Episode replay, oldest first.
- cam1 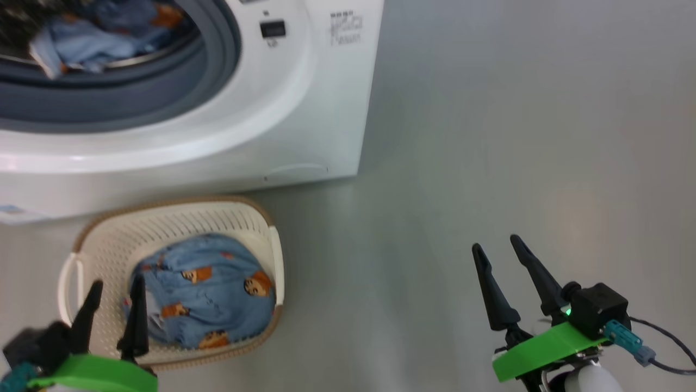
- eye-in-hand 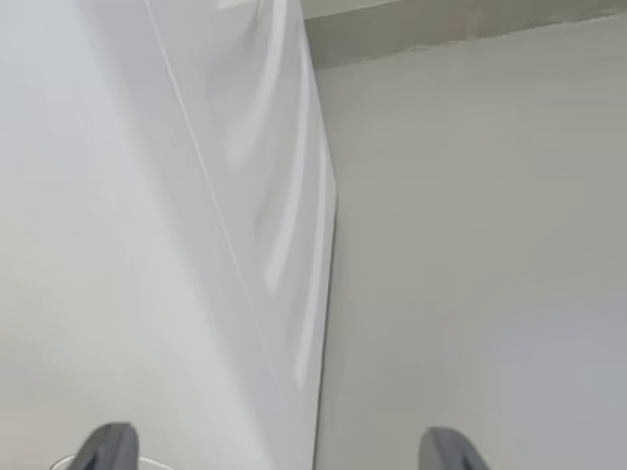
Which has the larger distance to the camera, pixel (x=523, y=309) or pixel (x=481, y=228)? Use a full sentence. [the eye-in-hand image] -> Comparing how far pixel (x=523, y=309) and pixel (x=481, y=228) are from the camera, the farther is pixel (x=481, y=228).
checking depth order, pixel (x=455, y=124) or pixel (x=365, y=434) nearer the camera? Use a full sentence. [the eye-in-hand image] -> Of pixel (x=365, y=434) and pixel (x=455, y=124), the one nearer the lens is pixel (x=365, y=434).
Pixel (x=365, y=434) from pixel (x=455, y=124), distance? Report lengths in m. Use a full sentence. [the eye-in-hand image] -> The actual distance between pixel (x=365, y=434) and pixel (x=455, y=124) is close to 0.439 meters.
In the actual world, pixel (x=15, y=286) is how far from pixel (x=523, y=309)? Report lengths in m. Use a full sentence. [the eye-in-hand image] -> distance from pixel (x=15, y=286) to pixel (x=523, y=309) is roughly 0.429 meters
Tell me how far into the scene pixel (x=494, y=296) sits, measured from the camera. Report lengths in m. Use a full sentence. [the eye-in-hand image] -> Seen from the camera, pixel (x=494, y=296) lies at a depth of 0.632 meters.
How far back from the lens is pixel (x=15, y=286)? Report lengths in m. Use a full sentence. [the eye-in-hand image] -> The z-distance from the camera to pixel (x=15, y=286) is 0.327 meters.
